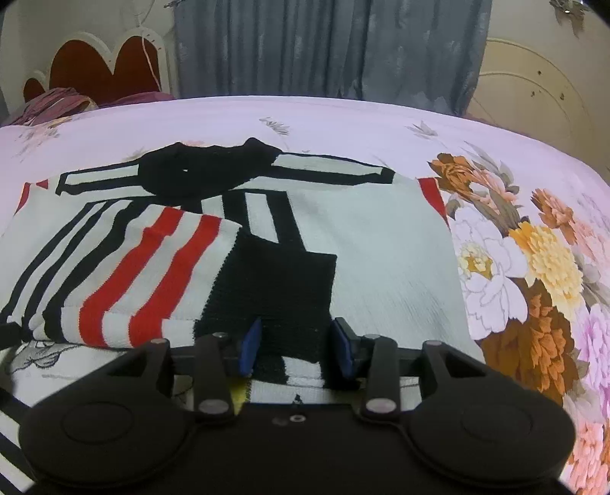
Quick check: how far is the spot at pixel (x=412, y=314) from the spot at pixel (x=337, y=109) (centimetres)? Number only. 36.4
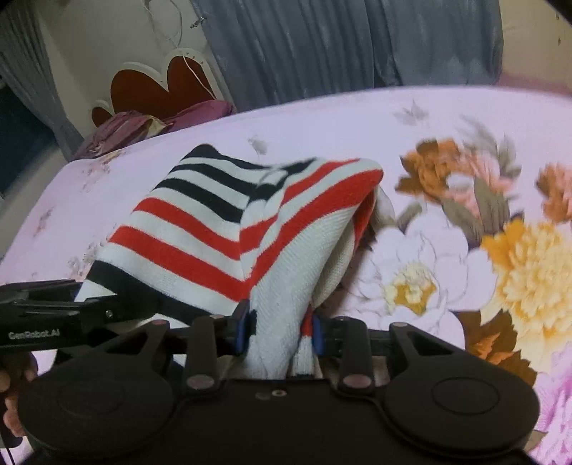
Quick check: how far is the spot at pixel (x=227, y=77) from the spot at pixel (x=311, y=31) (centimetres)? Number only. 57.9
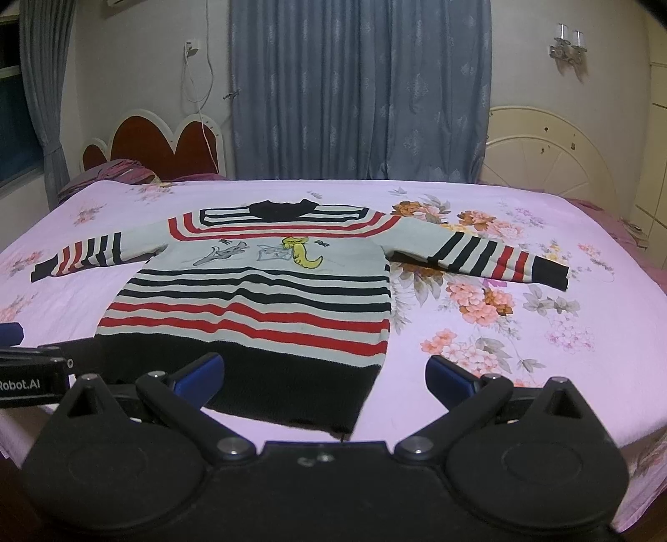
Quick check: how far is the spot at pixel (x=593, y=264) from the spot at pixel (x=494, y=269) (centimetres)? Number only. 28.0
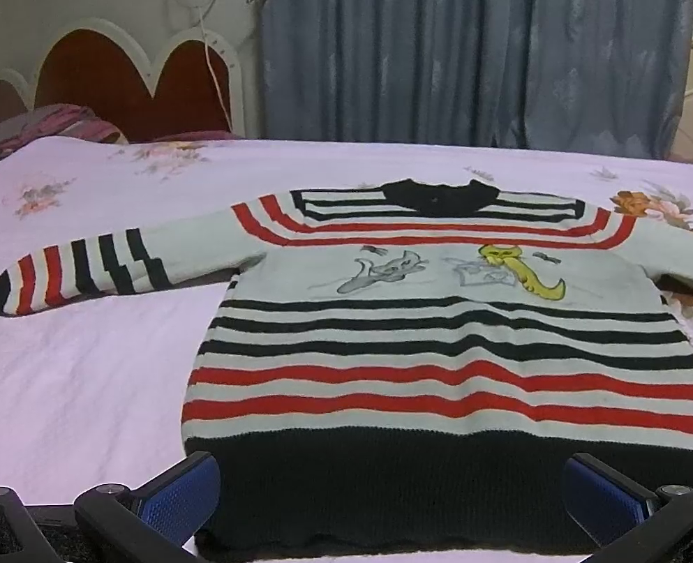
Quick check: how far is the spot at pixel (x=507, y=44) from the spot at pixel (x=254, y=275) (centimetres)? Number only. 155.5
